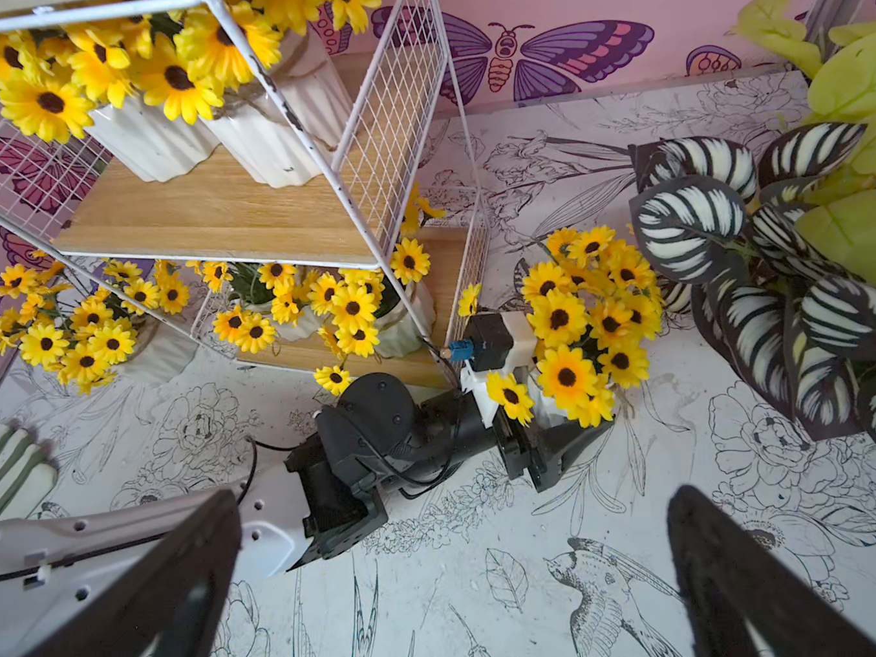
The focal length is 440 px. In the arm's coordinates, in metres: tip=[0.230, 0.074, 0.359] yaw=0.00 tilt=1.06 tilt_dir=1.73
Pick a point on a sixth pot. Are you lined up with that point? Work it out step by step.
Sixth pot: pixel (578, 349)
Spot straight below the gripper: (560, 555)
Error right in the picture: about 0.035 m
Error up in the picture: about 0.105 m
Picture right, in the arm's axes = (cos(yaw), sin(yaw)) = (cos(0.00), sin(0.00)) = (1.000, 0.000)
Picture up, in the arm's axes = (-sin(yaw), cos(yaw)) = (0.000, 1.000)
Move = error right * picture right + error up * picture up = 0.035 * (1.000, 0.000) + 0.105 * (0.000, 1.000) = (0.035, 0.105) m
Goal = tip + move = (0.230, 0.074) + (0.035, 0.105) = (0.265, 0.179) m
Length of the move = sqrt(0.035^2 + 0.105^2) = 0.111 m
Lined up (within 0.02 m)? 0.111 >= 0.02, so no
